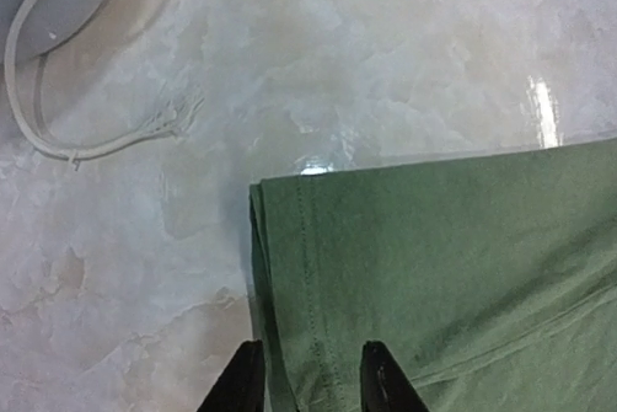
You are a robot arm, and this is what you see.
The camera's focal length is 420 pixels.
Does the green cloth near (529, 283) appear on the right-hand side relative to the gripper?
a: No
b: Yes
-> b
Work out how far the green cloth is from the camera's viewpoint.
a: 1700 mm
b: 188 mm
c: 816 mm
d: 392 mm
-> b
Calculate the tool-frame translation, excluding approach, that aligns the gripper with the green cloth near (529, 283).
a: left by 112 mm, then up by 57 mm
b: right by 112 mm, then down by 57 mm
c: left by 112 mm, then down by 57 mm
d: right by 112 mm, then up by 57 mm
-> b
